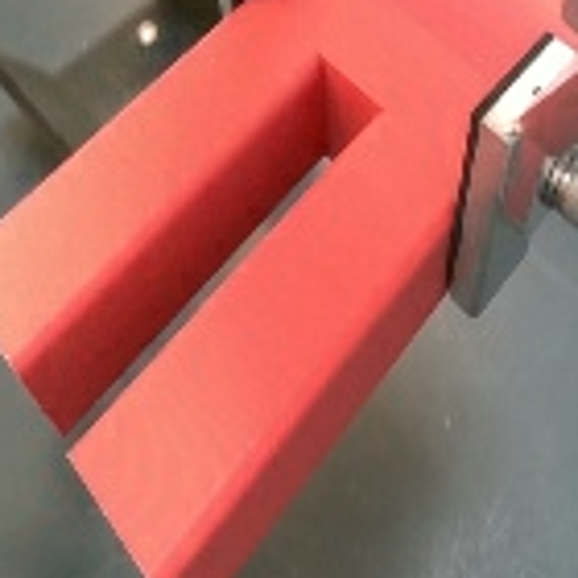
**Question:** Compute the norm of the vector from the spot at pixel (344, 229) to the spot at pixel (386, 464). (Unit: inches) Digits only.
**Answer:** 5.4

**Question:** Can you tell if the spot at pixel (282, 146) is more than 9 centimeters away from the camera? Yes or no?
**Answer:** yes

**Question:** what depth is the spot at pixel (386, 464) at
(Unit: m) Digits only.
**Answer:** 0.249

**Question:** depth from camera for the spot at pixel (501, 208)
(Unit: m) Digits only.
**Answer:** 0.119

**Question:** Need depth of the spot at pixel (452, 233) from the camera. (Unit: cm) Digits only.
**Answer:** 13.1

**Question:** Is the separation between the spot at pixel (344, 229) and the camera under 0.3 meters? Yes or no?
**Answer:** yes

